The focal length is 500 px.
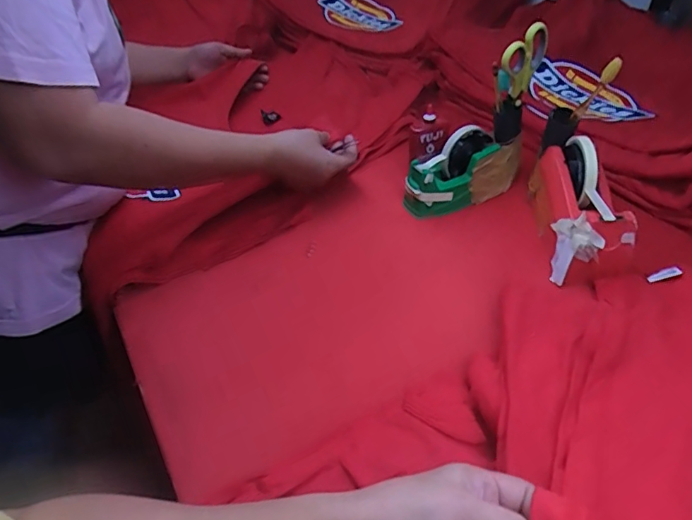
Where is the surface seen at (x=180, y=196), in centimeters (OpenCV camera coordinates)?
(-24.9, -9.6, 75.8)

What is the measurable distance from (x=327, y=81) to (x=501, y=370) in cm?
84.8

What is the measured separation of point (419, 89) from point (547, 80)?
22.6cm

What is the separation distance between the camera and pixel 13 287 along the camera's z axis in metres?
0.631

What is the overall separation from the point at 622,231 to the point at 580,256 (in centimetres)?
5.2

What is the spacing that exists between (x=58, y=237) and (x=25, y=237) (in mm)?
45

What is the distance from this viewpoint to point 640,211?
0.690 m

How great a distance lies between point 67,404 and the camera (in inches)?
45.70

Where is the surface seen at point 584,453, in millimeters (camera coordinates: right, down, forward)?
(193, 156, 407)

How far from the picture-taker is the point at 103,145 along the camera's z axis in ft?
1.801

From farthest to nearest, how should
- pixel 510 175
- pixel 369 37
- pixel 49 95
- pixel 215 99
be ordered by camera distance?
pixel 369 37, pixel 215 99, pixel 510 175, pixel 49 95

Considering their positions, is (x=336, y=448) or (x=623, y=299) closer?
(x=336, y=448)

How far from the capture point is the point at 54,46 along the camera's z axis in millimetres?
466

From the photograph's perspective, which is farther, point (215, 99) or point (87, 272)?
point (215, 99)

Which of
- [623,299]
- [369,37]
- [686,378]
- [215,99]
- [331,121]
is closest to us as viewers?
[686,378]

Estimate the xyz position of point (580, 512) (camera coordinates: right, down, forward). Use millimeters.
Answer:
(138, 149, 296)

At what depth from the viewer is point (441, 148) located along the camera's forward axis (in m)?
0.723

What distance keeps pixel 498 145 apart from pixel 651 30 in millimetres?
476

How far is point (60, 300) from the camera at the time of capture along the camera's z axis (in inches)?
26.71

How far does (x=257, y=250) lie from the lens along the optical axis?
702mm

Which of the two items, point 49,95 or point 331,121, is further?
point 331,121

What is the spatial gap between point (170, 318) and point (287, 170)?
9.97 inches

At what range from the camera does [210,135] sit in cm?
61.3
